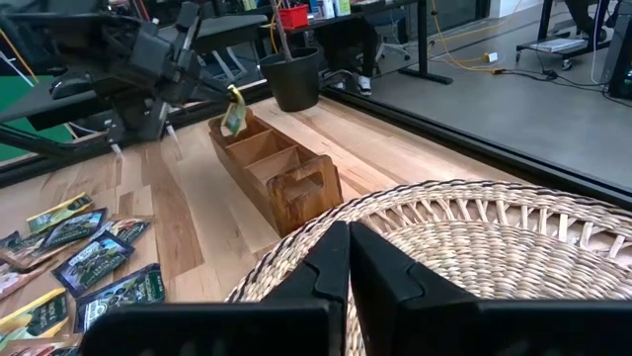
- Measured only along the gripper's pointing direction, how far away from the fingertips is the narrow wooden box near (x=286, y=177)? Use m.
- Around 0.198 m to go.
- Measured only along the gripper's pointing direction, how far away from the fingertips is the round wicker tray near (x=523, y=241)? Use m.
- Around 0.128 m to go.
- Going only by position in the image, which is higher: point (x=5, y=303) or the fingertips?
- In the image, the fingertips appear higher than point (x=5, y=303).
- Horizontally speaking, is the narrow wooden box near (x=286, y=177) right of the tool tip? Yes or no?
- no
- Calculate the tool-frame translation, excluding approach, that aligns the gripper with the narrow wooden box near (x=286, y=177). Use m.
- Move the gripper 0.046 m left and 0.054 m down.
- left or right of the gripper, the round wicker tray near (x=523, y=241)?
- Right for the round wicker tray near (x=523, y=241).
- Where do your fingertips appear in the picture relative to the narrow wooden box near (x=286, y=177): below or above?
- The fingertips appear below the narrow wooden box near (x=286, y=177) in the picture.
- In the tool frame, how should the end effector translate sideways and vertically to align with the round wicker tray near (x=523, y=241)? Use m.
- The in-plane displacement from the gripper axis to the round wicker tray near (x=523, y=241) amounts to 0.153 m right and 0.083 m down.
